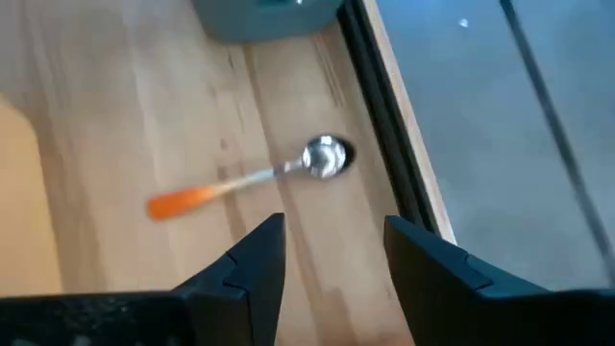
how far between pixel (454,78) and pixel (533,98)
Use cm.

39.8

how far between pixel (49,267) and pixel (226,210)
Use cm.

12.1

how far between pixel (241,203) and pixel (266,300)
Use cm.

17.6

